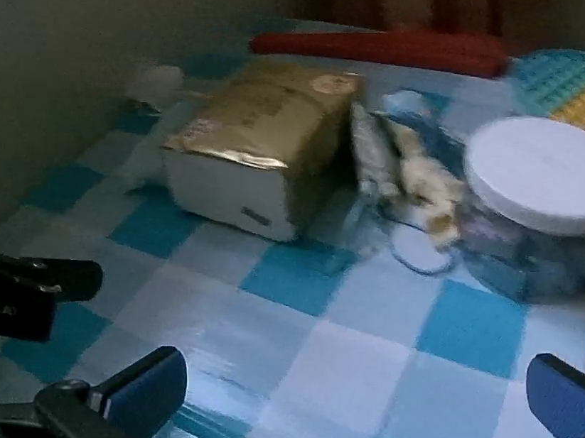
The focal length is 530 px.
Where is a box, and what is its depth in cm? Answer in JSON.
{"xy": [252, 160], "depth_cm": 29.9}
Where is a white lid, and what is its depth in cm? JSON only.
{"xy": [544, 173], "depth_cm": 27.5}
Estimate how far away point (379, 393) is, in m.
0.254
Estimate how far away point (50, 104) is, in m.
0.371
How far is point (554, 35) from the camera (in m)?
1.111
